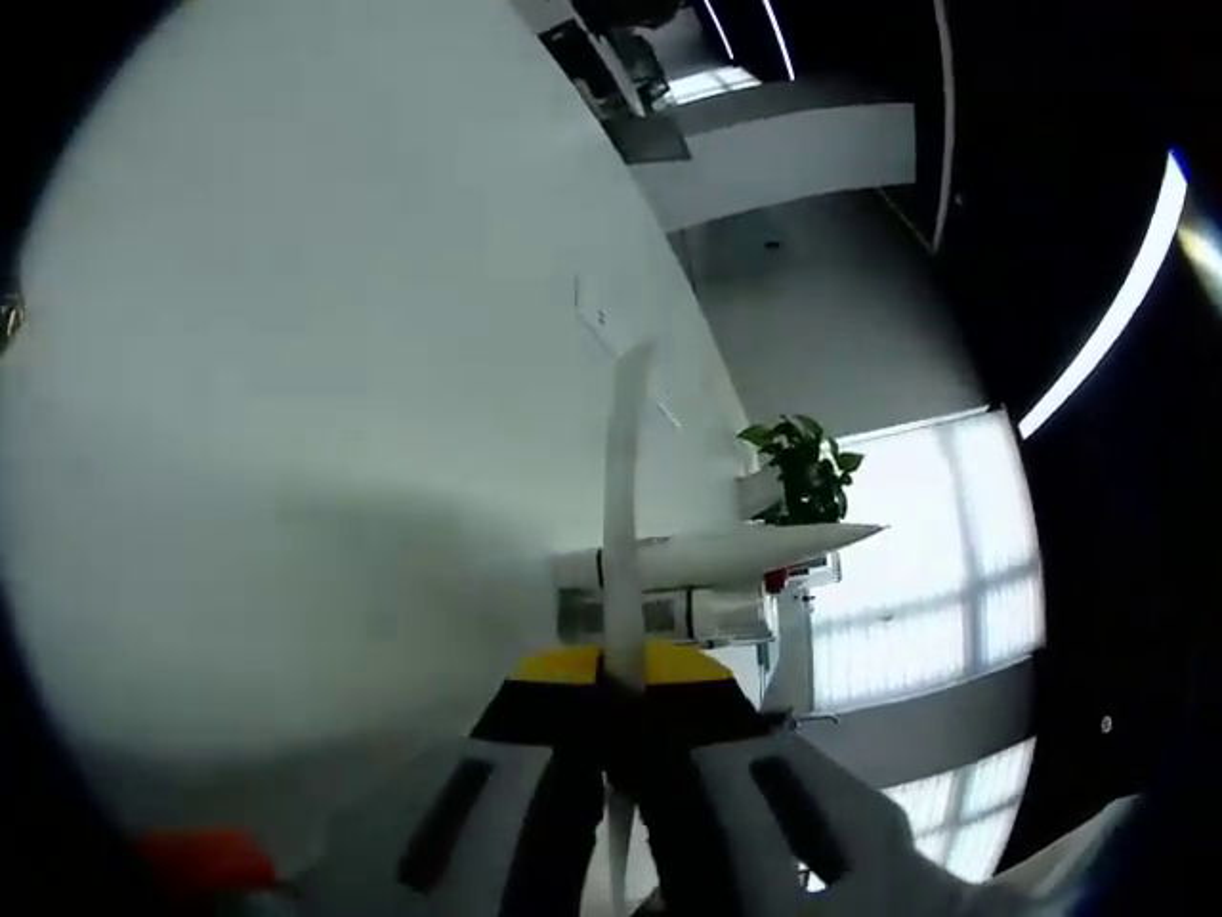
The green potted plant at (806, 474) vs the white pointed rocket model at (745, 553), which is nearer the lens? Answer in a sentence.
That would be the white pointed rocket model.

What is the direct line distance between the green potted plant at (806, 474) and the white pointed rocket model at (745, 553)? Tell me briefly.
About 86.1 centimeters, straight-line.

